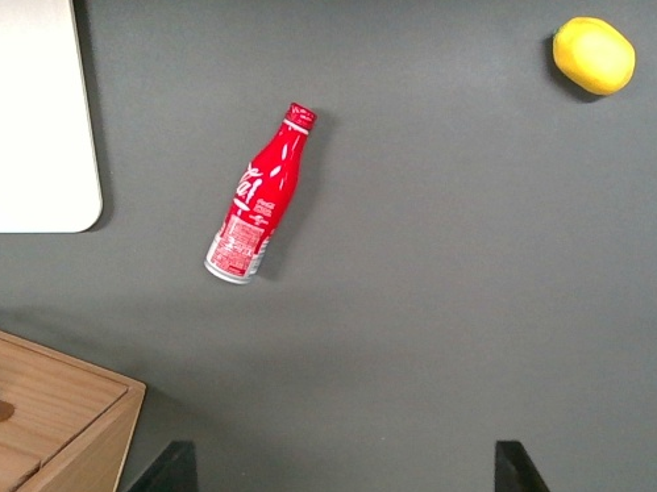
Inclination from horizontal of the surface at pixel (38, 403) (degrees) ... 90
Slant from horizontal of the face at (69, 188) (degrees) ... 1
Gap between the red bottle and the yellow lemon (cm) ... 23
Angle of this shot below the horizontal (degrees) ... 78
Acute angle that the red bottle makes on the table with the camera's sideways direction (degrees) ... 62
